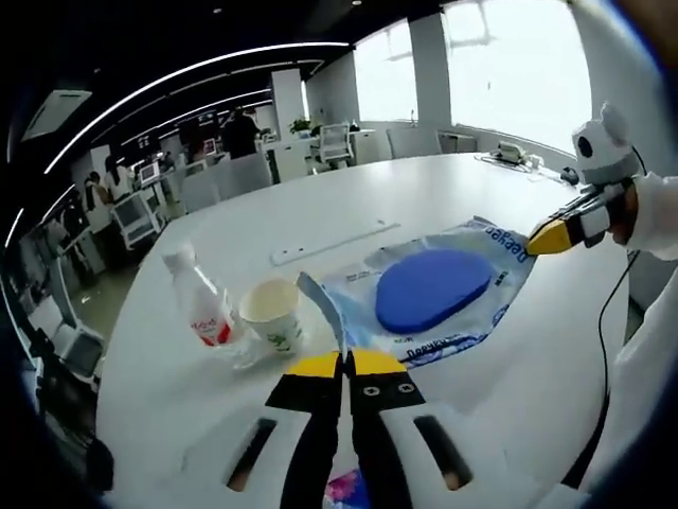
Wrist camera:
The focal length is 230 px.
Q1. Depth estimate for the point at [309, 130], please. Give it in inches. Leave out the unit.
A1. 122.9

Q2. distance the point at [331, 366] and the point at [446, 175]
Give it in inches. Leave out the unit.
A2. 36.1

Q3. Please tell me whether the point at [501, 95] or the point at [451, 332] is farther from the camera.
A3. point at [501, 95]

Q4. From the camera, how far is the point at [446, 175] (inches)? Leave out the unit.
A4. 32.2

